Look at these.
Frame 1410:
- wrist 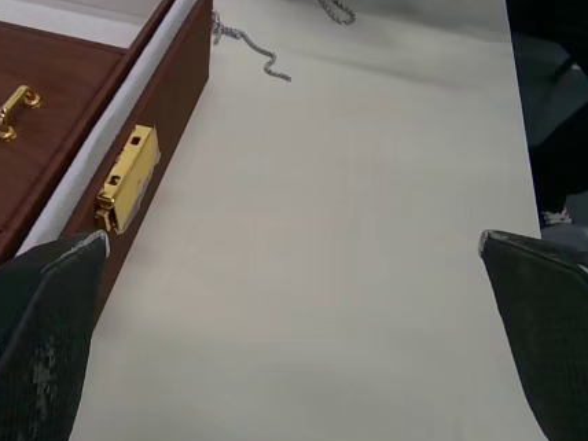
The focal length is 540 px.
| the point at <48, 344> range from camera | 3 inches. |
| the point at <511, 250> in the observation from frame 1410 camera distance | 4 inches. |
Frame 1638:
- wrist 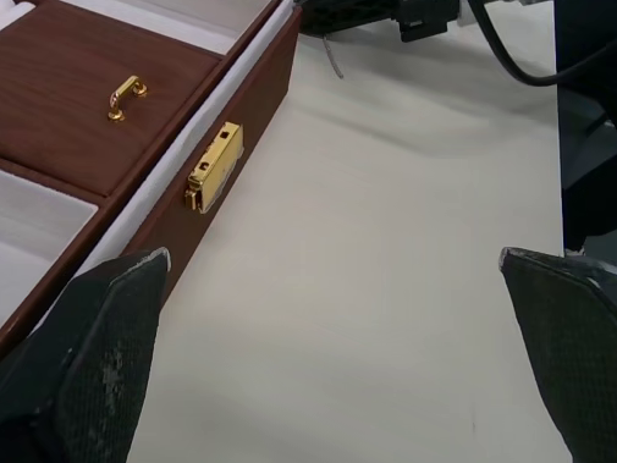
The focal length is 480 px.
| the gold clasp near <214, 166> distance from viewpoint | 6 inches. |
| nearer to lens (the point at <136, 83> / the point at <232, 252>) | The point at <136, 83>. |
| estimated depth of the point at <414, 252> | 9 inches. |
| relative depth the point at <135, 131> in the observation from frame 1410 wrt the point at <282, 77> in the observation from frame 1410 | -4 inches. |
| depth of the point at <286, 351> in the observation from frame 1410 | 7 inches. |
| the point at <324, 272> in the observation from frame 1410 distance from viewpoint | 8 inches. |
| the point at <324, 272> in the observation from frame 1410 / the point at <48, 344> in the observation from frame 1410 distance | 6 inches. |
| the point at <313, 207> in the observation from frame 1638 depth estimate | 9 inches. |
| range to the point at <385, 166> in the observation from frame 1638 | 10 inches. |
